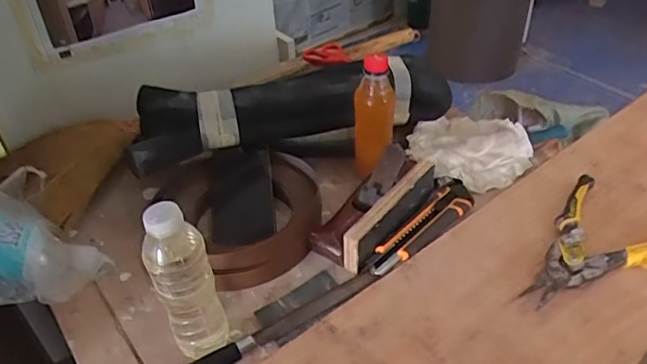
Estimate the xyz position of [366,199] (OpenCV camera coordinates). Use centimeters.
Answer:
(5.6, 2.3, 69.8)

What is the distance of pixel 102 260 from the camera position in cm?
64.3

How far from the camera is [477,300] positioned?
0.592 meters

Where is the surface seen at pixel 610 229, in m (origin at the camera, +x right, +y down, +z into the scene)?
(0.353, 0.058, 0.665)

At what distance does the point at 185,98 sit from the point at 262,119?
0.106 meters

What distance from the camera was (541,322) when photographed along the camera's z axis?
0.566 metres

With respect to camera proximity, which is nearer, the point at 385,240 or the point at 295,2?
the point at 385,240

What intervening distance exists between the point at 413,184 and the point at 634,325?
0.279 metres

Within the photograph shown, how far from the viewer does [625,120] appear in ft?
2.797

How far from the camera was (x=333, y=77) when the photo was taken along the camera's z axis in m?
0.762

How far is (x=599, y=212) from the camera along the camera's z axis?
0.684 m

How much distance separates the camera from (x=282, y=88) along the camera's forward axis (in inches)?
29.27

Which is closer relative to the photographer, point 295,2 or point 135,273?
point 135,273

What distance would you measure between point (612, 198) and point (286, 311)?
0.450 metres

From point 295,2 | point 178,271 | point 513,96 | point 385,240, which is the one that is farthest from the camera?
point 295,2

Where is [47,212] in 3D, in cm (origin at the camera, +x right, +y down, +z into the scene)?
(-36.6, 4.1, 71.9)

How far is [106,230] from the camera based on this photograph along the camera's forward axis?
732mm

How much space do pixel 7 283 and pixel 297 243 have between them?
0.323m

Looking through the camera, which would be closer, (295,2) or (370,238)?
(370,238)

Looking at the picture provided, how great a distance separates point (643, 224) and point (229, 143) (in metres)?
0.549

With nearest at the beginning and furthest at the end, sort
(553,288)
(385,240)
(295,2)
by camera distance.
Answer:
1. (553,288)
2. (385,240)
3. (295,2)

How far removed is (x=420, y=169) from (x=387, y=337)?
225mm

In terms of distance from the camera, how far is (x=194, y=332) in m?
0.533
